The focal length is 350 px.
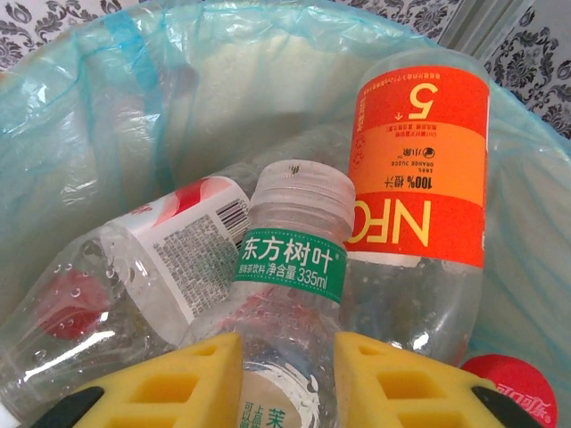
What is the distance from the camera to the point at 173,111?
19.7cm

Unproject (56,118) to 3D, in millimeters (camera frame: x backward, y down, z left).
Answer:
(-153, -44, 101)

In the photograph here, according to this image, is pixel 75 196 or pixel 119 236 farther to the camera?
pixel 75 196

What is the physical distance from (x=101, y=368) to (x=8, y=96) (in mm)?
109

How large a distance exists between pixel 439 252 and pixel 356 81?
0.363 feet

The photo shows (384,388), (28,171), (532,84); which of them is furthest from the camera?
(532,84)

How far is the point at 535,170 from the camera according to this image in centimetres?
15.1

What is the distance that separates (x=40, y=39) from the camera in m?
0.259

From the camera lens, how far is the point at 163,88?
0.597 feet

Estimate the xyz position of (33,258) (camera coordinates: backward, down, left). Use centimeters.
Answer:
(-16.3, 1.9, 11.8)

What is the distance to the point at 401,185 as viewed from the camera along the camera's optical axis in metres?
0.129

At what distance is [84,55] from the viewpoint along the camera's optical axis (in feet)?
0.488

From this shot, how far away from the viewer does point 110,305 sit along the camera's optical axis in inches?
4.78

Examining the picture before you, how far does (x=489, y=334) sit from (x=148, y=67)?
21.7 cm

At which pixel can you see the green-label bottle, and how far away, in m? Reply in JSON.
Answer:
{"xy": [287, 259], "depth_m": 0.109}

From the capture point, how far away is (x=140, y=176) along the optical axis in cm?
21.3

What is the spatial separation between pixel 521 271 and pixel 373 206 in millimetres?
86

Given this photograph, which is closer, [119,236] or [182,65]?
[119,236]
